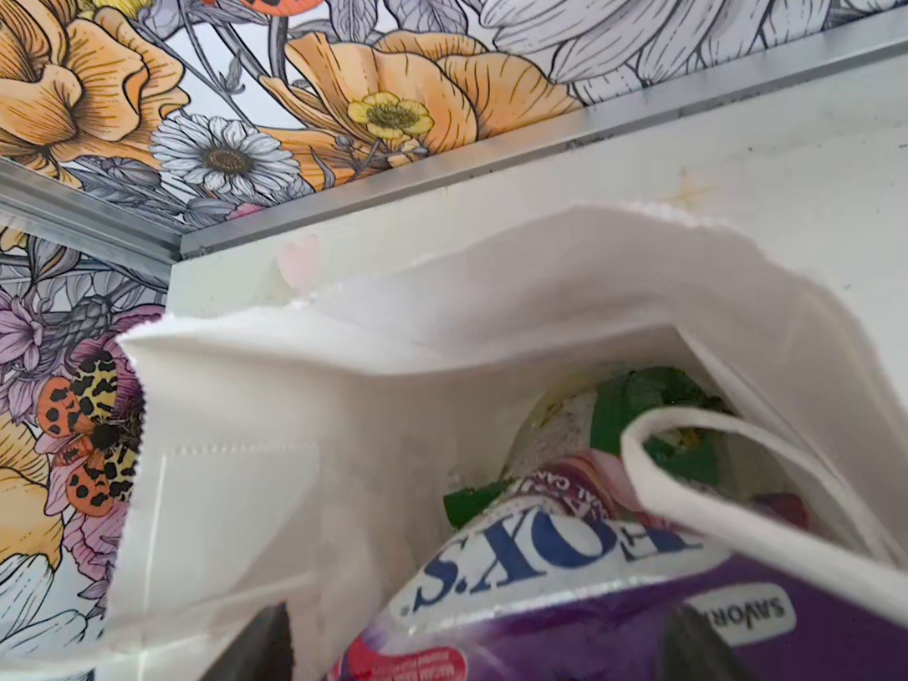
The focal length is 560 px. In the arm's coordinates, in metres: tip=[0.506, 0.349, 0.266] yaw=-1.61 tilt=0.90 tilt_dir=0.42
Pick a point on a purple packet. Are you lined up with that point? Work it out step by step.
Purple packet: at (509, 647)
Where the gripper would land if lowered straight down: (696, 548)
Error right in the picture ~ -0.007 m
Error up in the picture ~ -0.006 m
Picture right, in the arm's axes = (cos(yaw), sin(yaw)) = (cos(-1.61), sin(-1.61)) = (-0.039, -0.999)
Picture up, in the arm's axes = (-sin(yaw), cos(yaw)) = (0.999, -0.039)
Move = error right * picture right + error up * picture up = -0.007 * (-0.039, -0.999) + (-0.006) * (0.999, -0.039) = (-0.006, 0.007) m
Goal = tip + move = (0.506, 0.349) + (-0.006, 0.007) = (0.500, 0.356) m
Length of the move = sqrt((-0.006)**2 + 0.007**2) = 0.009 m
Lined up (within 0.02 m)? 0.009 < 0.02, so yes
